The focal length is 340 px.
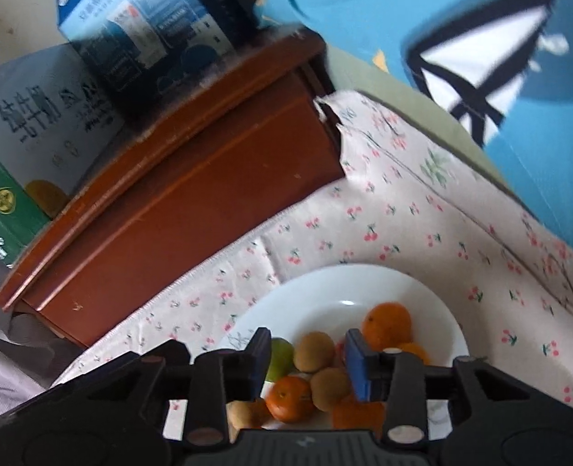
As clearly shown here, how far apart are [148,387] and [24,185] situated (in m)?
0.317

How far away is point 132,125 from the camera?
0.433 m

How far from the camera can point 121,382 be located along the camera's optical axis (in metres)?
0.072

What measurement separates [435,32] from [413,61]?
3.0 centimetres

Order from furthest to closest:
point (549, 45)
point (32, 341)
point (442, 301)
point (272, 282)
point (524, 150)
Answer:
1. point (32, 341)
2. point (272, 282)
3. point (442, 301)
4. point (524, 150)
5. point (549, 45)

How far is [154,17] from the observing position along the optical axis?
391mm

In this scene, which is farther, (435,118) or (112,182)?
(112,182)

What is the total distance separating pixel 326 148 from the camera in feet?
1.131

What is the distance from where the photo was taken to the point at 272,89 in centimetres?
29.8

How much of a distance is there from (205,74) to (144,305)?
0.283m

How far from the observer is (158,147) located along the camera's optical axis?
0.932 feet

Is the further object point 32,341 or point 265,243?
point 32,341

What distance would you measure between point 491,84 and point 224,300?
0.298m

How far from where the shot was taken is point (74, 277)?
1.127 ft

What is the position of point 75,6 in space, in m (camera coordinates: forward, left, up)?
(0.374, 0.339, 0.366)

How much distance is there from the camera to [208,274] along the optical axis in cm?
37.4

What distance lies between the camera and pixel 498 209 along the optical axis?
146 millimetres

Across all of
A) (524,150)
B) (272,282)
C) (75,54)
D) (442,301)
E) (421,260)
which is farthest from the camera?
(75,54)

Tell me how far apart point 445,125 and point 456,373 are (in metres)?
0.129

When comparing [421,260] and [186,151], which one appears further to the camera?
[186,151]

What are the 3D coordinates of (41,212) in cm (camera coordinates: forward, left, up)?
(28.1, 25.0, 2.6)

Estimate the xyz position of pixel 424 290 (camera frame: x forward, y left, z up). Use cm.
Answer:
(21.3, -9.2, -3.8)

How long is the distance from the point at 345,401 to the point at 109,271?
30.4 centimetres
